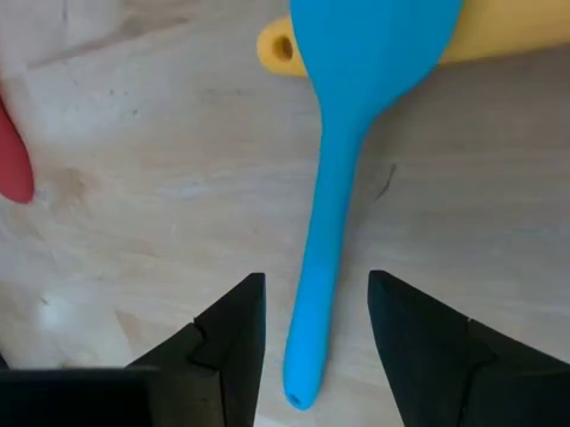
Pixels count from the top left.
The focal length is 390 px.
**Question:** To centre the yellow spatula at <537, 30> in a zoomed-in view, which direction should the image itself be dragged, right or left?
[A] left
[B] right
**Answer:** A

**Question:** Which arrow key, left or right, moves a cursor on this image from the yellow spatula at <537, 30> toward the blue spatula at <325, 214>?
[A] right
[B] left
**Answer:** B

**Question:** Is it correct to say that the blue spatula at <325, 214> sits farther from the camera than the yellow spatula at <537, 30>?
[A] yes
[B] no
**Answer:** A

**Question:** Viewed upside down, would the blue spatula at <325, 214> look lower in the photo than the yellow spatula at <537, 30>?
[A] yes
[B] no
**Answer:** B

